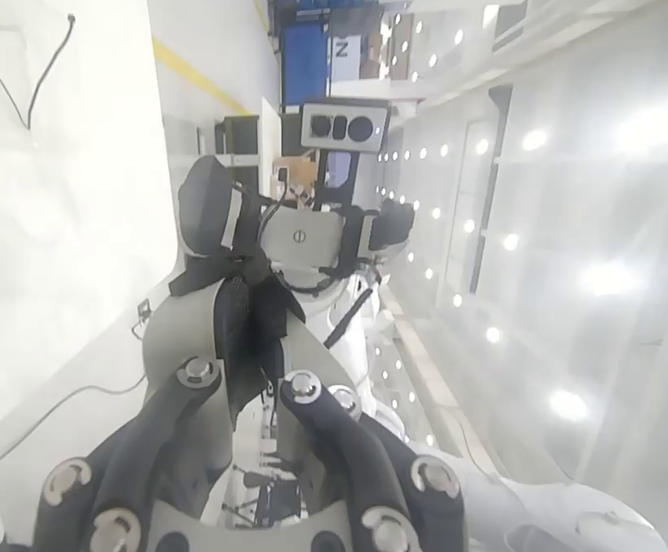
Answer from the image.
How far apart are the spot at (444, 235) and the spot at (256, 51) in real space, point to point?
A) 4.14 m
B) 1.91 m
Answer: A)
How far is the spot at (659, 95) located from the spot at (117, 7)?
A) 1.33 m
B) 0.67 m
C) 5.20 m
D) 2.63 m
Answer: C)
what is distance of the spot at (444, 235) to the camera
A) 20.61 m
B) 11.76 m
C) 6.71 m
Answer: C)
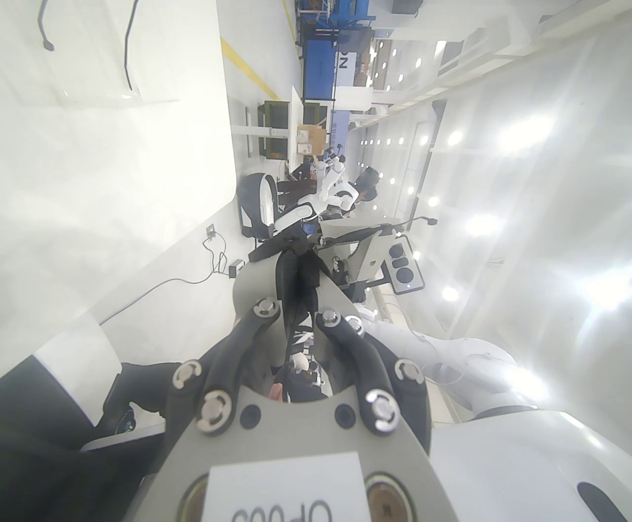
How far apart are the spot at (479, 258) and the spot at (468, 319) in real space, point to point?
A) 0.63 m
B) 1.19 m
Answer: B)
How far is the spot at (373, 188) located from the spot at (339, 109)?
A) 3.19 m
B) 4.56 m
Answer: B)
what is distance of the spot at (468, 319) to the camera
A) 2.52 m
B) 1.50 m
C) 0.89 m
D) 4.24 m
Answer: D)
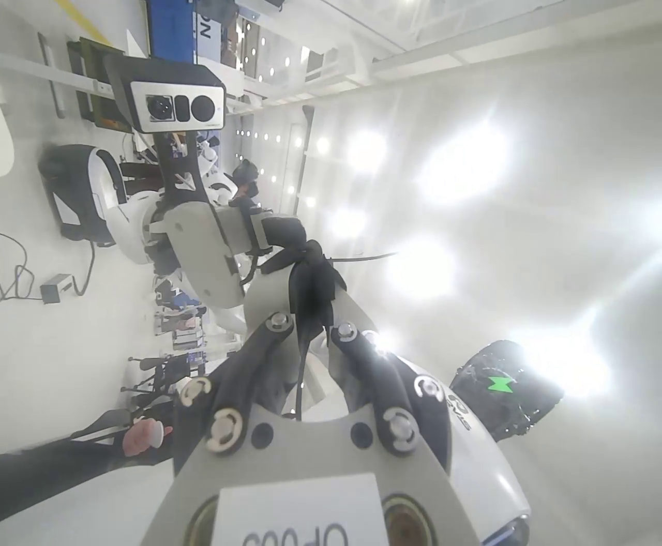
How far apart are the spot at (435, 442) and the spot at (583, 503) in real space, point to point?
A) 6.94 m
B) 4.49 m
Answer: B)
How far is the spot at (393, 55) located from the spot at (496, 270)?
A) 2.65 m
B) 4.60 m
Answer: B)
what is distance of the spot at (496, 270) to the camera
A) 1.57 m
B) 0.79 m
C) 3.12 m
Answer: C)
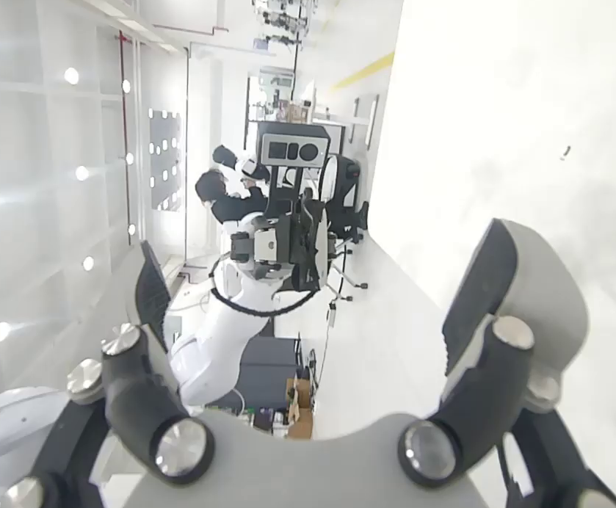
How far apart are the spot at (263, 76) and the spot at (285, 229) in real space, point to point?
A) 16.18 m
B) 10.72 m
C) 7.10 m
Answer: C)
How far is the spot at (6, 376) located from the spot at (326, 179)?
A) 0.73 m
B) 1.39 m
C) 4.98 m
D) 2.63 m
Answer: C)
what is distance of the spot at (263, 76) to the camera
A) 3.46 m
B) 6.26 m
C) 1.91 m
D) 11.33 m
Answer: B)
